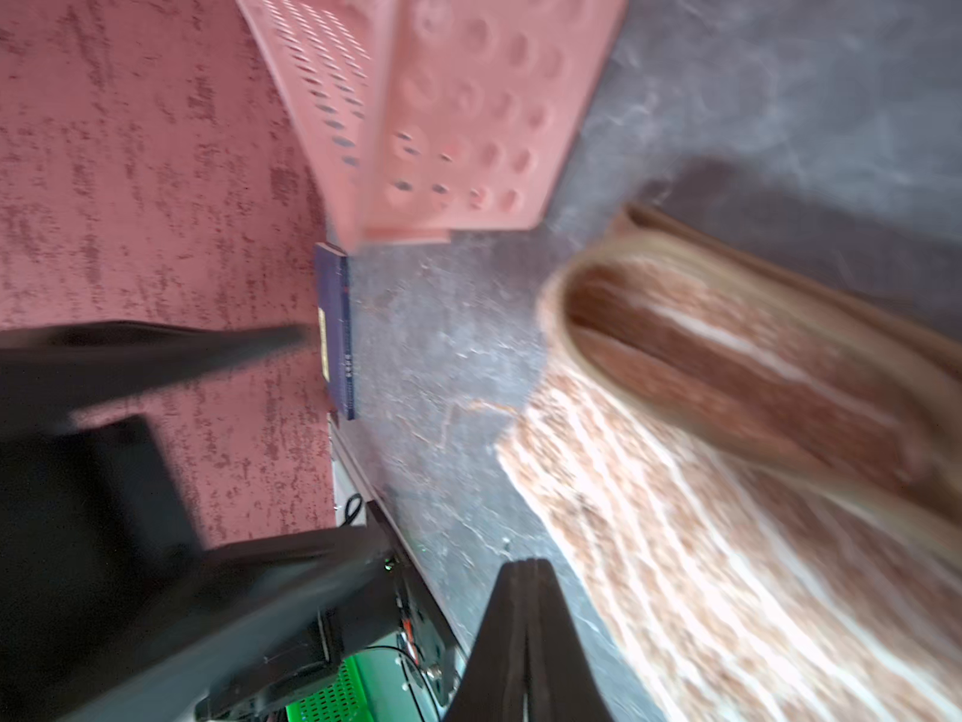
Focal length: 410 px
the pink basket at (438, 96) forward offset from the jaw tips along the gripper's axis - 8 centimetres
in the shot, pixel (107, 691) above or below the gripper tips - below
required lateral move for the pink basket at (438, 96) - left
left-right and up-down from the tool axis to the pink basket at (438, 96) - left: 3 centimetres and up: 10 centimetres
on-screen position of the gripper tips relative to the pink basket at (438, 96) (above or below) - below
